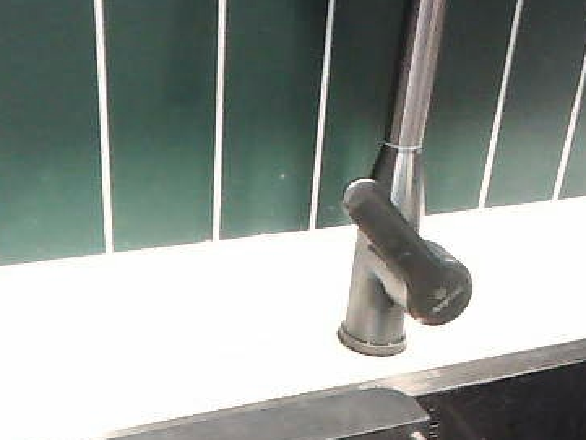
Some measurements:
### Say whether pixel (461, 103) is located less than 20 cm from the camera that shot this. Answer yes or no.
no

